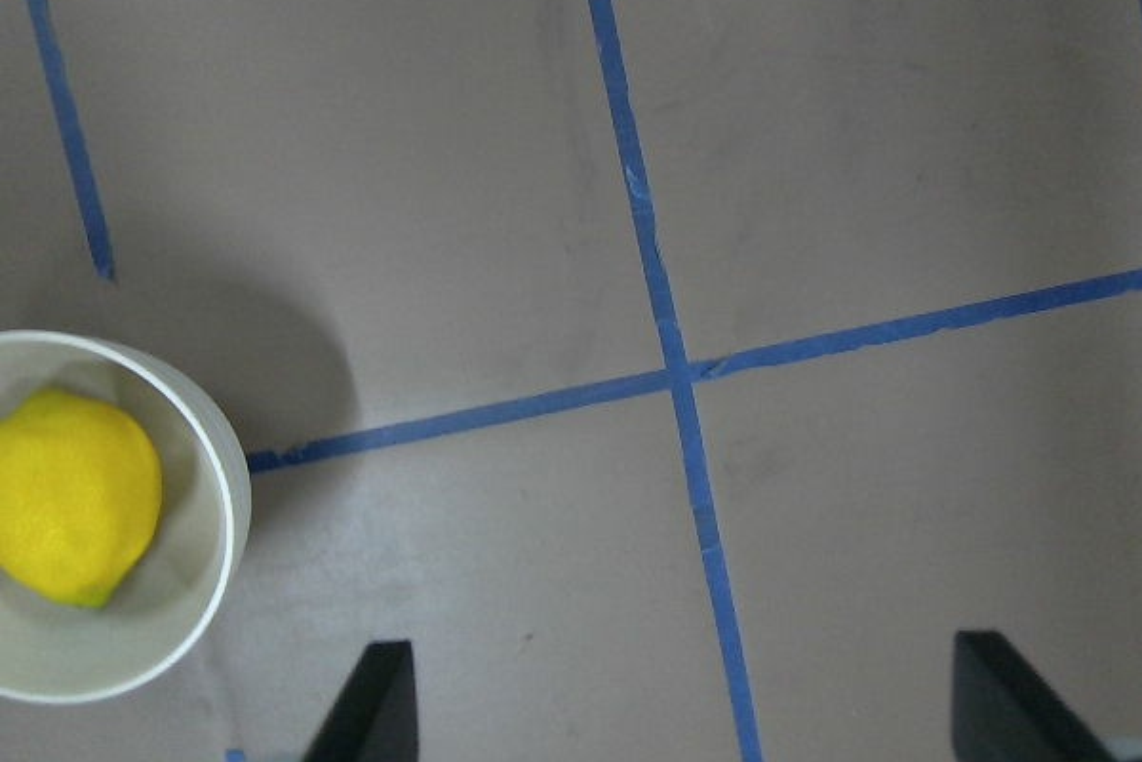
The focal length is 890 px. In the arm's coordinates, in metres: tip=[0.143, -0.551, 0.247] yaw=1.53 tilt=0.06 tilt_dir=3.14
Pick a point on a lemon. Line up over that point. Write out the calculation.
Lemon: pixel (78, 461)
Spot straight below the gripper: (642, 433)
Gap right in the picture: about -0.230 m
Gap up in the picture: about 0.002 m
Picture right, in the arm's axes = (cos(yaw), sin(yaw)) = (cos(1.53), sin(1.53)) = (0.041, 0.999)
Picture up, in the arm's axes = (-sin(yaw), cos(yaw)) = (-0.999, 0.041)
Move = gap right * picture right + gap up * picture up = -0.230 * (0.041, 0.999) + 0.002 * (-0.999, 0.041) = (-0.011, -0.230) m
New position = tip + move = (0.143, -0.551) + (-0.011, -0.230) = (0.132, -0.781) m
Distance to move = sqrt((-0.011)^2 + (-0.230)^2) = 0.230 m
Lined up already (within 0.02 m)? 0.230 >= 0.02, so no
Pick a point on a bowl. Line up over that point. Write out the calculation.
Bowl: pixel (61, 652)
Spot straight below the gripper: (642, 433)
Gap right in the picture: about -0.248 m
Gap up in the picture: about -0.081 m
Picture right, in the arm's axes = (cos(yaw), sin(yaw)) = (cos(1.53), sin(1.53)) = (0.041, 0.999)
Picture up, in the arm's axes = (-sin(yaw), cos(yaw)) = (-0.999, 0.041)
Move = gap right * picture right + gap up * picture up = -0.248 * (0.041, 0.999) + (-0.081) * (-0.999, 0.041) = (0.071, -0.251) m
New position = tip + move = (0.143, -0.551) + (0.071, -0.251) = (0.214, -0.802) m
Distance to move = sqrt(0.071^2 + (-0.251)^2) = 0.261 m
Lined up already (within 0.02 m)? 0.261 >= 0.02, so no
